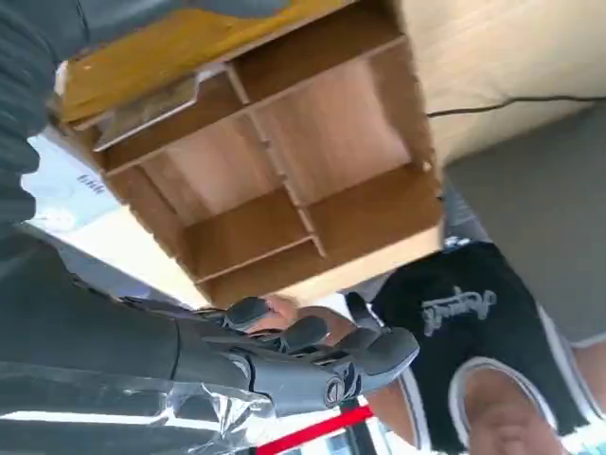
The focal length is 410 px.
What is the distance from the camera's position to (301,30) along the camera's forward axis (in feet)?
0.863

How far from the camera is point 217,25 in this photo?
0.761 feet

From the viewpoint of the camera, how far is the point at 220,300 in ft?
1.079

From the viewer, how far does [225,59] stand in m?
0.230

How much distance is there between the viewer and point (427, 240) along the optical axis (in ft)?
2.213

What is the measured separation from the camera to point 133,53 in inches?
9.69

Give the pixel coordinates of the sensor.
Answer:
(66, 189)

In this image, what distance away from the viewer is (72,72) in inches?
10.06
